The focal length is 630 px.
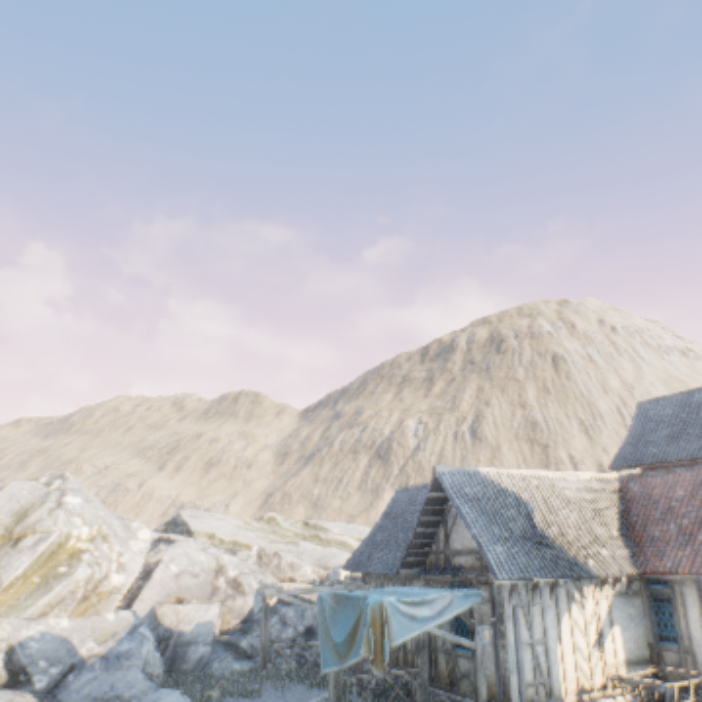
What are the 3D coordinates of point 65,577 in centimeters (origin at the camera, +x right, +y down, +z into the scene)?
(-1034, 820, 2454)

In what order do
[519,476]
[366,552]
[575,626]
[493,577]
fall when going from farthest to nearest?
1. [366,552]
2. [519,476]
3. [575,626]
4. [493,577]

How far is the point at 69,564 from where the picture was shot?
83.2ft

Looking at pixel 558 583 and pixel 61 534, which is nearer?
pixel 558 583

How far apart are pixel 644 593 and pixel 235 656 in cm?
1513

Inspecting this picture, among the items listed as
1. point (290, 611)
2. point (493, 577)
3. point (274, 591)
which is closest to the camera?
point (493, 577)

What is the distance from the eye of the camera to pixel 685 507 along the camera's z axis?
1872 cm

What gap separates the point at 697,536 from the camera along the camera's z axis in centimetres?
1757

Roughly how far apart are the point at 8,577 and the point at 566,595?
19.0 m

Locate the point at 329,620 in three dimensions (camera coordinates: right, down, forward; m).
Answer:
(-0.47, 7.06, 17.30)

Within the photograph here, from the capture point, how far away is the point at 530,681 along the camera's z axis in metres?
16.3

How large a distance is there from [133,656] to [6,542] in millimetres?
7404

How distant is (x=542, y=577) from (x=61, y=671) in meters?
15.2

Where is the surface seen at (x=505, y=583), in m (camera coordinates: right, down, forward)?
(4.14, 6.05, 16.76)

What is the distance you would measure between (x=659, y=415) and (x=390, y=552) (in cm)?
1292

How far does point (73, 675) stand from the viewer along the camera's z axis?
68.7 feet

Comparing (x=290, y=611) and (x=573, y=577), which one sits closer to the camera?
(x=573, y=577)

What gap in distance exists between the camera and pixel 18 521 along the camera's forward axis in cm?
2664

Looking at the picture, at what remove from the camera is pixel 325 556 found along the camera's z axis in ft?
116

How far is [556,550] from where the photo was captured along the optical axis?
58.7 ft

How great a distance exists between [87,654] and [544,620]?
581 inches

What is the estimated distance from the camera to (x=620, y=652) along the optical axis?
17.8 meters

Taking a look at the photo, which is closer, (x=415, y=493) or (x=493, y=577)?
(x=493, y=577)
